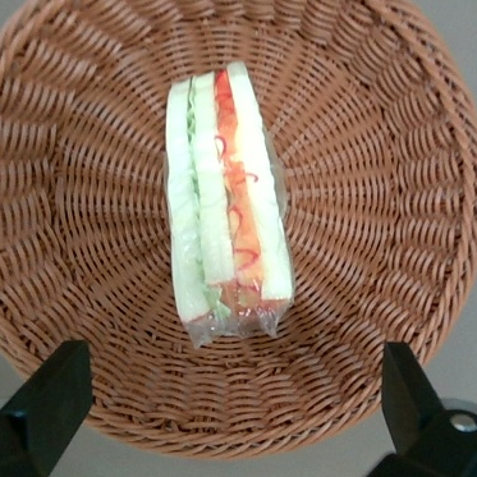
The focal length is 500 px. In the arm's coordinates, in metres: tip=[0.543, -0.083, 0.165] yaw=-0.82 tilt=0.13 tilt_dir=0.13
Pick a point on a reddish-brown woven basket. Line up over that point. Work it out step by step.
Reddish-brown woven basket: at (59, 223)
Going straight down, the gripper lands at: (239, 314)
Error right in the picture ≈ -0.111 m
Error up in the picture ≈ 0.025 m
Picture right, in the arm's axes = (cos(yaw), sin(yaw)) = (cos(-0.82), sin(-0.82)) = (0.682, -0.731)
Picture up, in the arm's axes = (-sin(yaw), cos(yaw)) = (0.731, 0.682)
Move = error right · picture right + error up · picture up = -0.111 · (0.682, -0.731) + 0.025 · (0.731, 0.682) = (-0.057, 0.098) m
Goal = tip + move = (0.543, -0.083) + (-0.057, 0.098) = (0.486, 0.015) m
Length of the move = √((-0.057)² + 0.098²) = 0.113 m
Lined up to begin with (within 0.02 m)? 0.113 ≥ 0.02, so no
